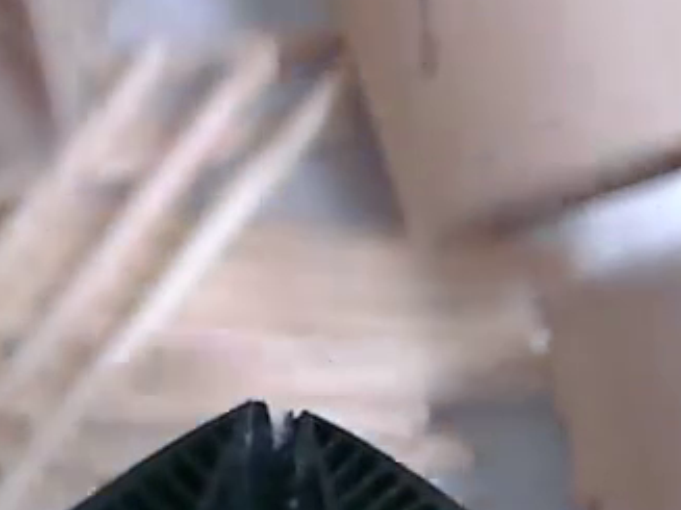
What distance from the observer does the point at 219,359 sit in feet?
0.515

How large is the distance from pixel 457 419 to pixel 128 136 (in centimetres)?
7.6

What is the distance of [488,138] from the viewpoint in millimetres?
132

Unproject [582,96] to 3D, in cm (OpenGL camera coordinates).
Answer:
(3.1, 2.0, -12.6)

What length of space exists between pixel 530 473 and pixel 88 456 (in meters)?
0.074

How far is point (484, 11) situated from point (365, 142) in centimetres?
5.2

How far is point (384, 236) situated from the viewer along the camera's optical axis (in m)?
0.172

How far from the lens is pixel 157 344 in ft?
0.510

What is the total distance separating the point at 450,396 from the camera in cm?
16.4

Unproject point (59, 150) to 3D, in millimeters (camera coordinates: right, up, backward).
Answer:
(-49, 18, -163)

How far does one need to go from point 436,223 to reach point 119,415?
0.059 metres

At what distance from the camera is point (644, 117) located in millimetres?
124

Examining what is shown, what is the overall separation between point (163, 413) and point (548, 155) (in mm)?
73

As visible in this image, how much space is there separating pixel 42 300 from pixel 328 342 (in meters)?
0.049

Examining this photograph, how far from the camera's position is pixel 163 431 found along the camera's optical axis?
0.494 ft

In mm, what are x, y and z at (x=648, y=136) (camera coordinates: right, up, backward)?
(39, 15, -124)

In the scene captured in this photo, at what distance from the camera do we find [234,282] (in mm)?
163

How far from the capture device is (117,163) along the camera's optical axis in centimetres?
16.5
